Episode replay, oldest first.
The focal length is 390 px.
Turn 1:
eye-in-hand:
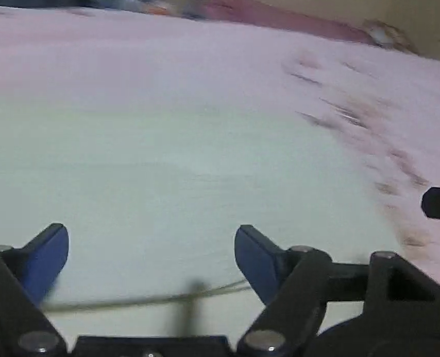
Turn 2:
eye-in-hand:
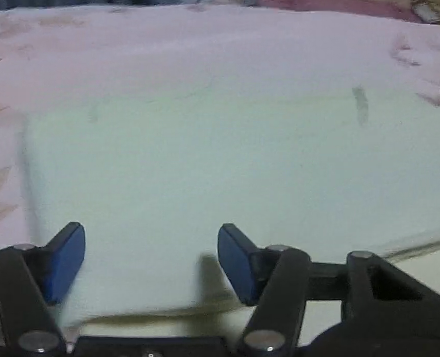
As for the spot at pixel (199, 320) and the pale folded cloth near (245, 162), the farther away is the pale folded cloth near (245, 162).
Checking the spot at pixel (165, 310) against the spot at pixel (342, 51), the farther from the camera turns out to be the spot at pixel (342, 51).
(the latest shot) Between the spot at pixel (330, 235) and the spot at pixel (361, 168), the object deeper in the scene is the spot at pixel (361, 168).
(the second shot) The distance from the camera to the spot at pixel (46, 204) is 18.6 centimetres.
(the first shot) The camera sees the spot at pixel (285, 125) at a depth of 37.2 centimetres.
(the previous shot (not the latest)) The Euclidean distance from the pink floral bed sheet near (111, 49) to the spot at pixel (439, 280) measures 38.4 centimetres.
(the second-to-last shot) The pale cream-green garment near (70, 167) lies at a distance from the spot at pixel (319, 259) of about 18.8 centimetres.
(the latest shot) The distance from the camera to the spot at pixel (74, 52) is 30.2 centimetres.
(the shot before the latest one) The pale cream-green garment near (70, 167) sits 23.9 centimetres from the camera.
